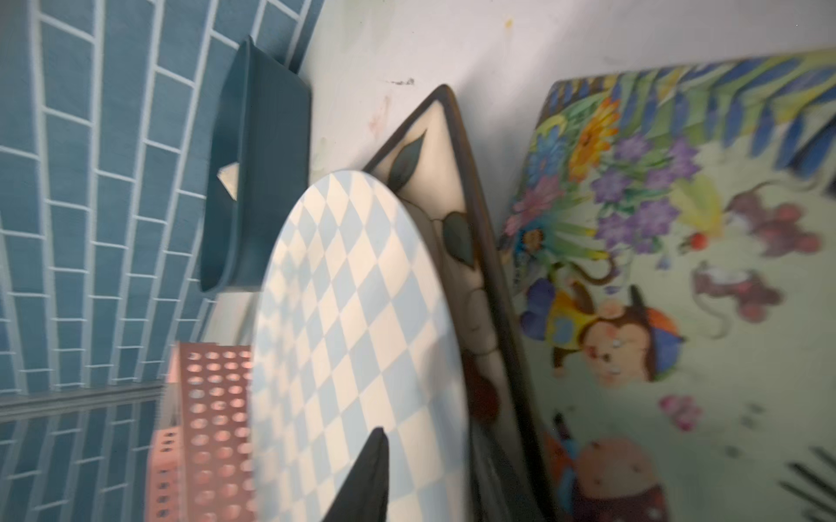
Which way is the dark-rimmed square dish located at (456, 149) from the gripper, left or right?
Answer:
Right.
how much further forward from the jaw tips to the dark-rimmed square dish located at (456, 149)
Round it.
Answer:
6 centimeters.
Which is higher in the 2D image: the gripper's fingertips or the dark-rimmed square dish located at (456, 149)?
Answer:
The dark-rimmed square dish located at (456, 149) is higher in the 2D image.
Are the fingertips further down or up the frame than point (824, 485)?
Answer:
The fingertips are further up in the frame.
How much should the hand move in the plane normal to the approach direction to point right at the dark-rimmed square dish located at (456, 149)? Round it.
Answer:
1 centimeter right / 8 centimeters up.
